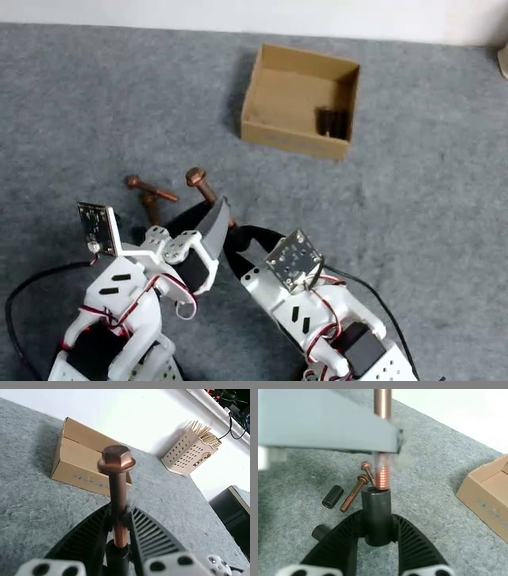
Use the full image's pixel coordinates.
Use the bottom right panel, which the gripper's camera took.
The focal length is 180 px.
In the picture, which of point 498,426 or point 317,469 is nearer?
point 317,469

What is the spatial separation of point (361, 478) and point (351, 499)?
0.045m

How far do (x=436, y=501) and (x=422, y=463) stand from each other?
9.9 centimetres

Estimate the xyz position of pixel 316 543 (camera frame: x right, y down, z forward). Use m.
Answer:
(-0.090, 0.076, 0.221)

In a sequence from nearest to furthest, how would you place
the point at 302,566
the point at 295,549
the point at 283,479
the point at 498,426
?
the point at 302,566 < the point at 295,549 < the point at 283,479 < the point at 498,426

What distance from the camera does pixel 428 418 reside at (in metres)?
0.525

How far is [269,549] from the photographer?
0.208 m

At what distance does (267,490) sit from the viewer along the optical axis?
10.61 inches

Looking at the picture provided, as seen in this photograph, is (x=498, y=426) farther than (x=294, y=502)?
Yes

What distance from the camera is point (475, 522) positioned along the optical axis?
0.272m

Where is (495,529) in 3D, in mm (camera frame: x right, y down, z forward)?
(159, 69, 261)

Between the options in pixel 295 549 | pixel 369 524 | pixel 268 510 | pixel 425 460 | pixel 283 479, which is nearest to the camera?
pixel 369 524

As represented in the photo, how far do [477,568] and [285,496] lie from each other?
28.3 cm

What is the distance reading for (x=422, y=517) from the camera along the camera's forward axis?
0.872ft

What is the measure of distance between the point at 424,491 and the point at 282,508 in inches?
8.71

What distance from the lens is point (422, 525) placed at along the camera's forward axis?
0.257m

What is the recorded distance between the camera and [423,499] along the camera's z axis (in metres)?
0.294

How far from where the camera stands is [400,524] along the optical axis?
0.373ft

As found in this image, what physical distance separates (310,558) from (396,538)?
0.053 meters

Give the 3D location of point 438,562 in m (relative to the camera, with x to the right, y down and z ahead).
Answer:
(0.023, 0.037, 0.081)

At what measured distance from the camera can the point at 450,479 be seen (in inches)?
13.26

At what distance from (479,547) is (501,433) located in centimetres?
30.5

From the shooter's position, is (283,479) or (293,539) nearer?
(293,539)
